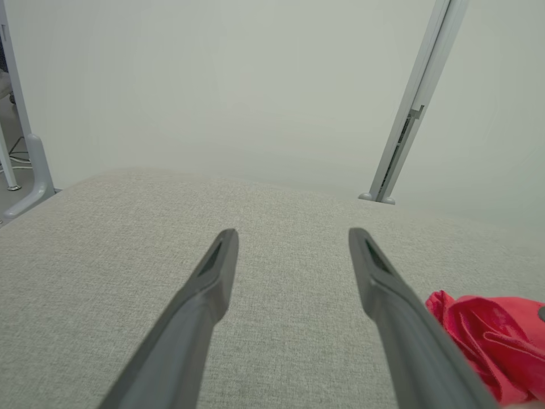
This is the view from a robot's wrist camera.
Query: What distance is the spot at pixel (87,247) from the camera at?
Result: About 27.8 cm.
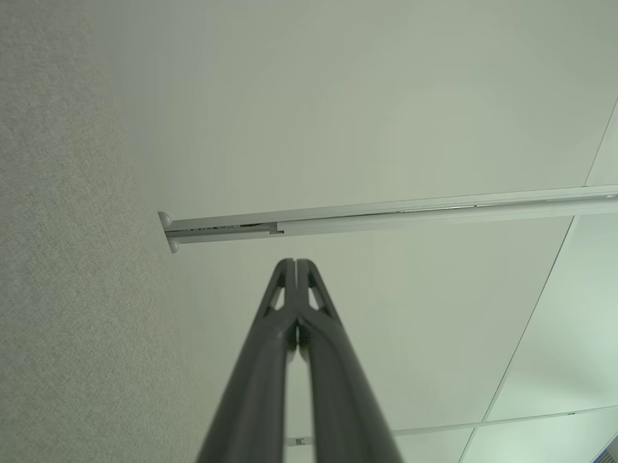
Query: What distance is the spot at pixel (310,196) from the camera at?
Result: About 76.0 cm.
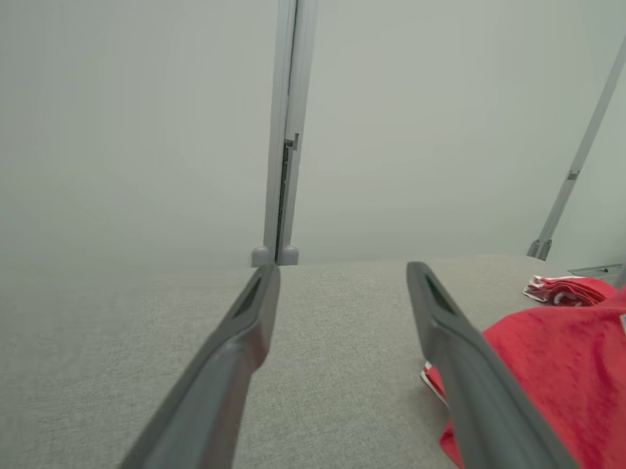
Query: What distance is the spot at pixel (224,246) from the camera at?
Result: About 77.3 cm.
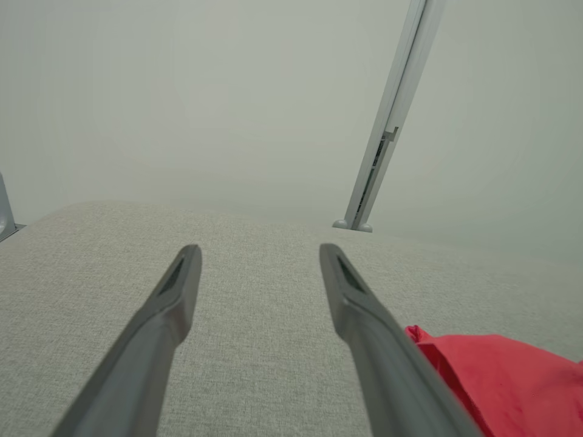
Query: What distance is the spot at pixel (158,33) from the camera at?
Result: About 64.3 cm.
